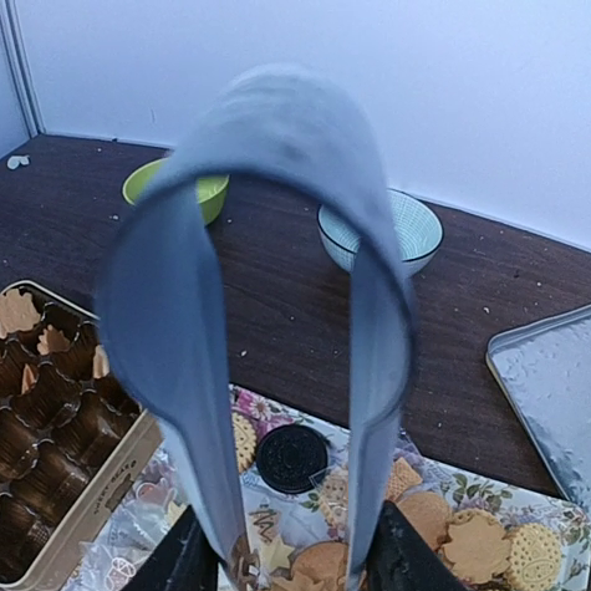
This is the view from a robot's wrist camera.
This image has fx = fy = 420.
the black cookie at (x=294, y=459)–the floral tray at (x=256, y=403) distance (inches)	1.9
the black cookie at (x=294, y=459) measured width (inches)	1.8
